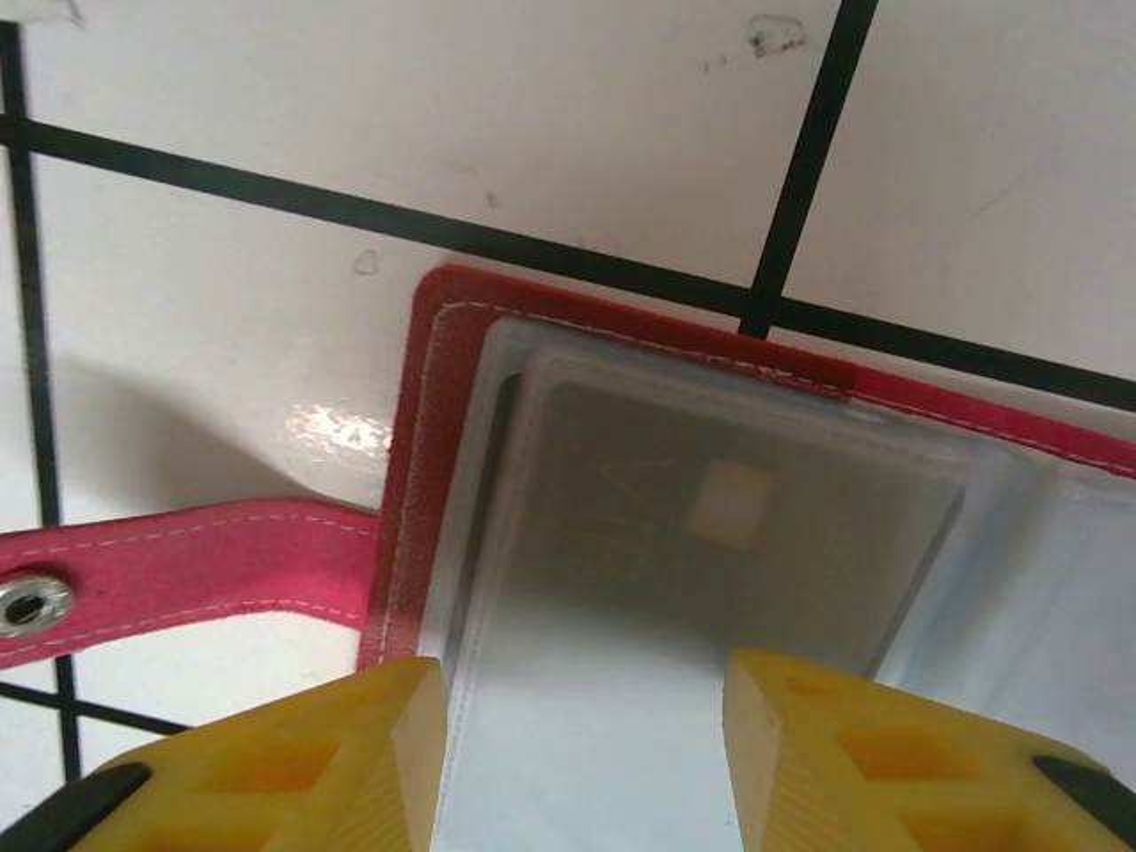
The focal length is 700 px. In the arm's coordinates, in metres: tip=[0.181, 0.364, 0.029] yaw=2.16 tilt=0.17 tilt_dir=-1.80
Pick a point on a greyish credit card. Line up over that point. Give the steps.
Greyish credit card: at (710, 535)
Going straight down, the gripper lands at: (588, 652)
Offset right in the picture ≈ 0.016 m
Offset up in the picture ≈ 0.019 m
Picture right, in the arm's axes = (cos(yaw), sin(yaw)) = (cos(2.16), sin(2.16)) = (-0.556, 0.831)
Picture up, in the arm's axes = (-sin(yaw), cos(yaw)) = (-0.831, -0.556)
Move = offset right × picture right + offset up × picture up = 0.016 × (-0.556, 0.831) + 0.019 × (-0.831, -0.556) = (-0.025, 0.003) m
New position = tip + move = (0.181, 0.364) + (-0.025, 0.003) = (0.156, 0.367) m
Length of the move = √((-0.025)² + 0.003²) = 0.025 m
Lined up to begin with (within 0.02 m)? 0.025 ≥ 0.02, so no
